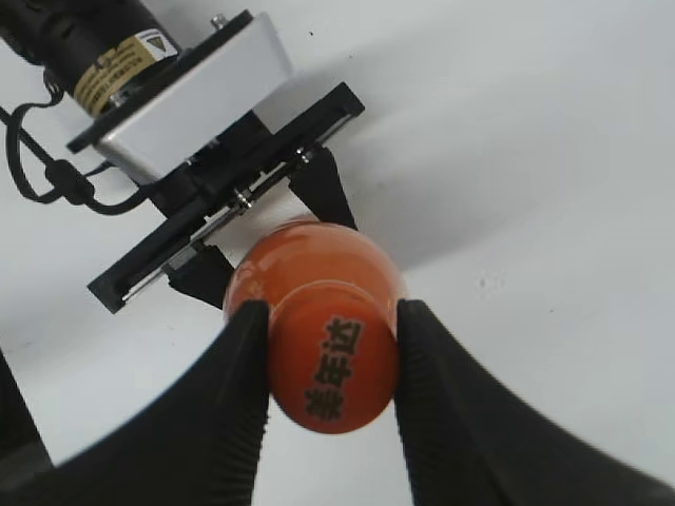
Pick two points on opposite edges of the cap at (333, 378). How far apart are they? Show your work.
Physical size ≈ 3.2 cm
Endpoints: (333, 281), (333, 433)
Size in pixels = 433 − 281 = 152 px
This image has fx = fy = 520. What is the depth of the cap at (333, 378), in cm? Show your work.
Distance = focal length × physical size ÷ size in pixels = 520 × 3.2 ÷ 152 = 10.9 cm
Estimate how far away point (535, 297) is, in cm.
34.6
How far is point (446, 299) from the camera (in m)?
0.343
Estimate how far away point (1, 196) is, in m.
0.324
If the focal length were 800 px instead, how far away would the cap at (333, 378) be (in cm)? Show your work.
Distance = focal length × physical size ÷ size in pixels = 800 × 3.2 ÷ 152 = 16.8 cm
